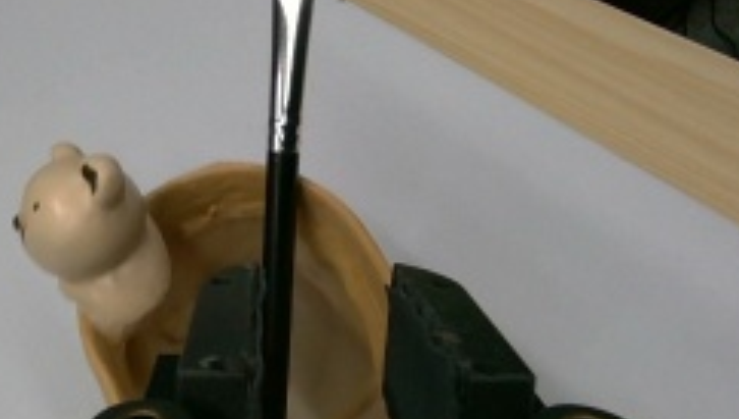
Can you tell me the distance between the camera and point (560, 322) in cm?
21.8

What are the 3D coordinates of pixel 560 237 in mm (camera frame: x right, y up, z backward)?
(63, -10, -239)

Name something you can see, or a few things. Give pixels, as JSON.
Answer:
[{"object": "paintbrush", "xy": [285, 163]}]

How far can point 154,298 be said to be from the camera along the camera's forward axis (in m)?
0.139

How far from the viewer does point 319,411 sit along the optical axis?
0.192m

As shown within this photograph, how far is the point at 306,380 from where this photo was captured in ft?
0.639

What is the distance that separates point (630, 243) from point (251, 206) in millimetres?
135

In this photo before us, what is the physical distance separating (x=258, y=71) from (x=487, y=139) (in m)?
0.107

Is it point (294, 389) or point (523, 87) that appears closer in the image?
point (294, 389)

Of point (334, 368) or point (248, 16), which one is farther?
point (248, 16)

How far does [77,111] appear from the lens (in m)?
0.295

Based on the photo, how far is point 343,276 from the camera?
16.2 centimetres

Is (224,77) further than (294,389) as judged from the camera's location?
Yes

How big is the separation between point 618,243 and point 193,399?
195 mm

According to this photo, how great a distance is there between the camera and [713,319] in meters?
0.218

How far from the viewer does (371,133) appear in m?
0.276

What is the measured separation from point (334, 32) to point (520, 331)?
0.558ft

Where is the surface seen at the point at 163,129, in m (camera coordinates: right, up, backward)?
(-0.090, 0.035, -0.284)
